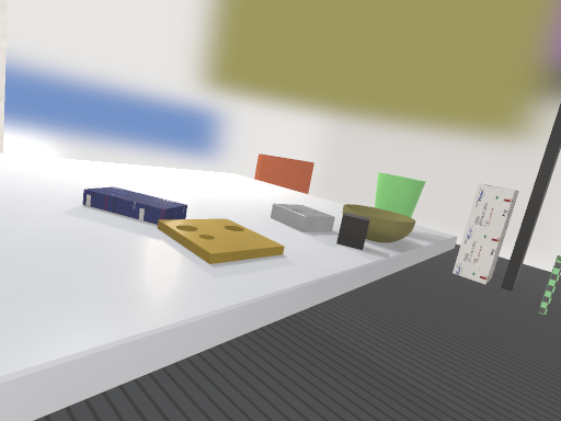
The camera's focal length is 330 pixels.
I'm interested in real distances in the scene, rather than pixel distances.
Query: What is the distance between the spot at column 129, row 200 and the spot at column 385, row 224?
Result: 361 millimetres.
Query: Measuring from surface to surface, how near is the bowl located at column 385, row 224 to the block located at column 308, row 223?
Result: 17 millimetres.
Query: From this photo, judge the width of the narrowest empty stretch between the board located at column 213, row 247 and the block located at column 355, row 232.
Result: 122 millimetres.
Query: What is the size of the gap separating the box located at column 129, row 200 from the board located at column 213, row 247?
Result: 8 millimetres.
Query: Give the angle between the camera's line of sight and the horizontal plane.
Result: 10°.
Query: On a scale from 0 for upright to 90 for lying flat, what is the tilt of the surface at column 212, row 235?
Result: 87°.
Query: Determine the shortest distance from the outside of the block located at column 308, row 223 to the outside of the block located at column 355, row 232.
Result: 40 millimetres.
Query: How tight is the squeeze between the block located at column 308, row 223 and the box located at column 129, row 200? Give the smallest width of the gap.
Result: 160 millimetres.
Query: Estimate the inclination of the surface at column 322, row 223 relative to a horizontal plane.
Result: 90°.
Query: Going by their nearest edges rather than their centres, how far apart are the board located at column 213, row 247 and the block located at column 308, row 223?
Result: 110 millimetres.
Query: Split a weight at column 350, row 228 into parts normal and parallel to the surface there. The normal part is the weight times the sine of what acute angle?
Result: 0°.
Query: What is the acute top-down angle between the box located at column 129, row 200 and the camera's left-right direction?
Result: 16°.
